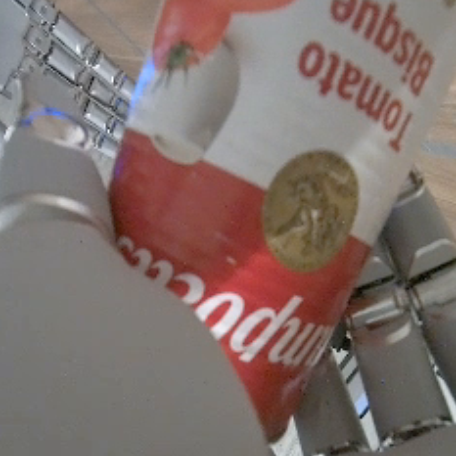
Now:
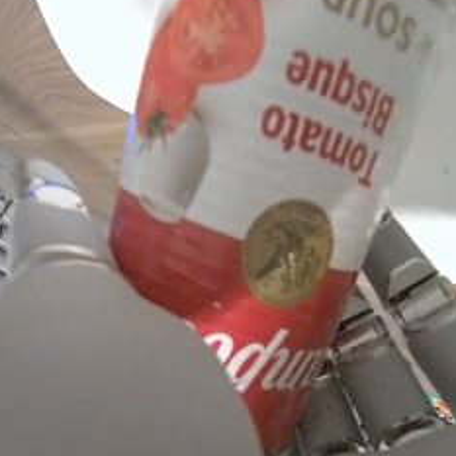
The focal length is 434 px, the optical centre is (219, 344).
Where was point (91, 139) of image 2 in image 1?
out of view
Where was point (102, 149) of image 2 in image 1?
out of view
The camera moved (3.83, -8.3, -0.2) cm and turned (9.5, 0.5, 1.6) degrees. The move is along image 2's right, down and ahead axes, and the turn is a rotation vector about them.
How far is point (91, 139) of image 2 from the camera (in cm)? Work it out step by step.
In image 1: out of view, so can't triangulate
Estimated depth ≈ 40.2 cm
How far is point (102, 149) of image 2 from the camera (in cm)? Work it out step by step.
In image 1: out of view, so can't triangulate
Estimated depth ≈ 40.4 cm
